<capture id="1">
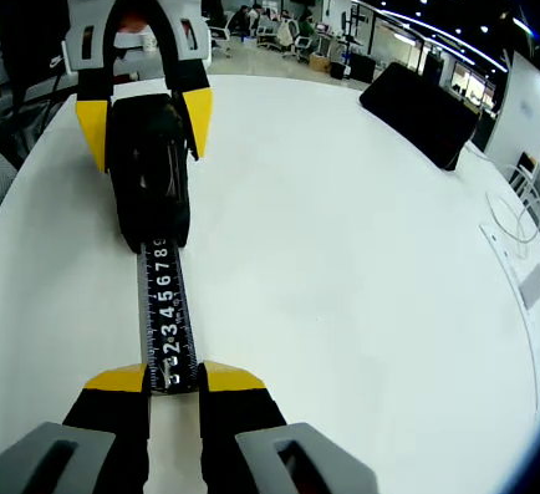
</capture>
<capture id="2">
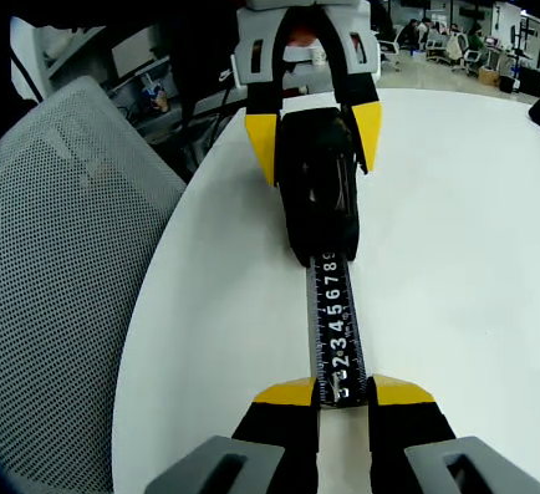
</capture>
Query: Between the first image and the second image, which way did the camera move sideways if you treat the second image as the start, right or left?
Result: Right
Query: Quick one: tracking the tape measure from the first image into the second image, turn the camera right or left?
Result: Right
